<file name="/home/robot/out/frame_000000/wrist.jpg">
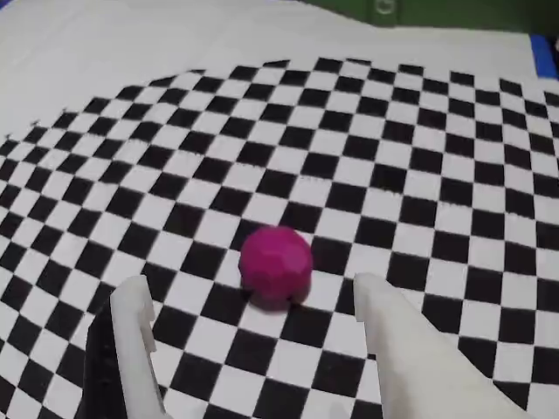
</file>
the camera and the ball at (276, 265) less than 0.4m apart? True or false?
True.

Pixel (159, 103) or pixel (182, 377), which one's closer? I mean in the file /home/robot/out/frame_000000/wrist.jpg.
Pixel (182, 377).

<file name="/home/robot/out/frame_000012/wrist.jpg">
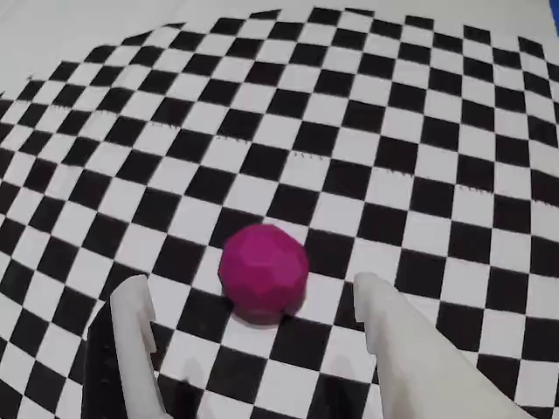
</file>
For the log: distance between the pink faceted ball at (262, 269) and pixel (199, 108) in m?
0.118m.

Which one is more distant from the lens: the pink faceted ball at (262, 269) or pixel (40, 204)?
Pixel (40, 204).

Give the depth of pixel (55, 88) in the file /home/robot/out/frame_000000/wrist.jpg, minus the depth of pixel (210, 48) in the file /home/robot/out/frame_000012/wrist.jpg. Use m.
0.071m.

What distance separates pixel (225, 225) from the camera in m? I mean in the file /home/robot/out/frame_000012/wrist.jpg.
0.207m.

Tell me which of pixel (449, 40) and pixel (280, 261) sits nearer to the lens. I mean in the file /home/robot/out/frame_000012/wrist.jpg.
Pixel (280, 261).

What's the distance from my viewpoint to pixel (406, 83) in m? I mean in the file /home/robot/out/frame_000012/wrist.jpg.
0.256m.

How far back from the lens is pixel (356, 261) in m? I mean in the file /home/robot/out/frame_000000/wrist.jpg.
0.236m.

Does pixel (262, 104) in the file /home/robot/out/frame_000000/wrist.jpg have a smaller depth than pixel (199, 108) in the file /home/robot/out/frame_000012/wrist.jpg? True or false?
False.

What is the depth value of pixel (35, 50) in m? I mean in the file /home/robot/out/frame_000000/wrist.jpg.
0.396m.

